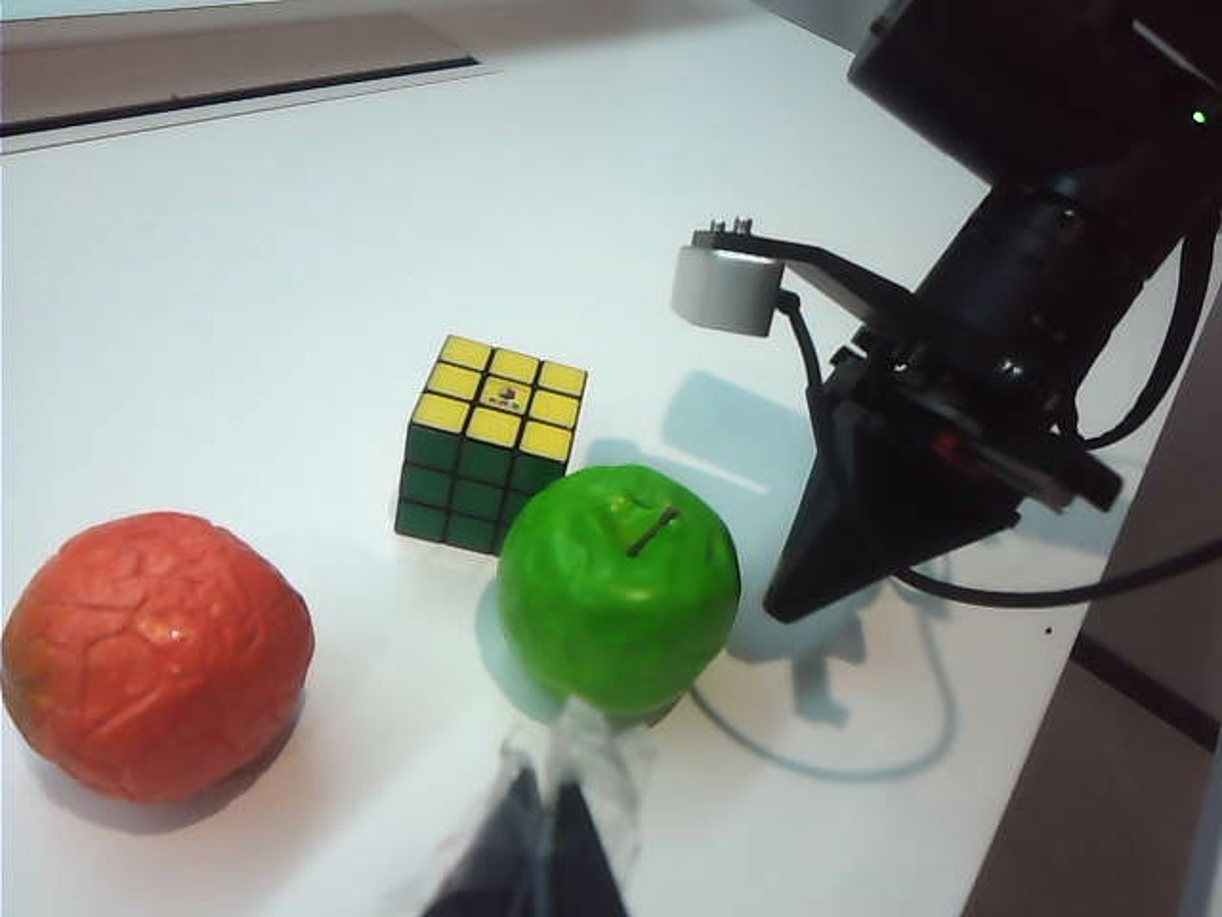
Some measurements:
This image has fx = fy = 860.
Would a 40 millimeters slot accommodate the apple widthwise? Write 1 for yes and 0 for no. -> 0
If I drew a straight line from the orange at (159,644) to the apple at (617,574), how long would it be? -> 118 millimeters
Camera distance of the cube? -> 307 millimeters
